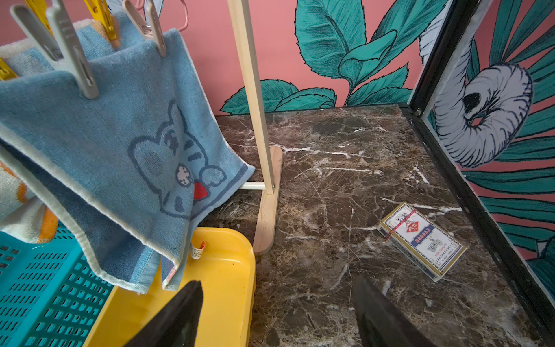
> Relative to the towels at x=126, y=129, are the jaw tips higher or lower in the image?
lower
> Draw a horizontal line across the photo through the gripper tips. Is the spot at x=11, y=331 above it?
no
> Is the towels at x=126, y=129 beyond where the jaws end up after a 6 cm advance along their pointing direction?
yes
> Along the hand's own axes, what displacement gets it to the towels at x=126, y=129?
14.9 cm to the left, then 4.3 cm up, then 12.9 cm forward
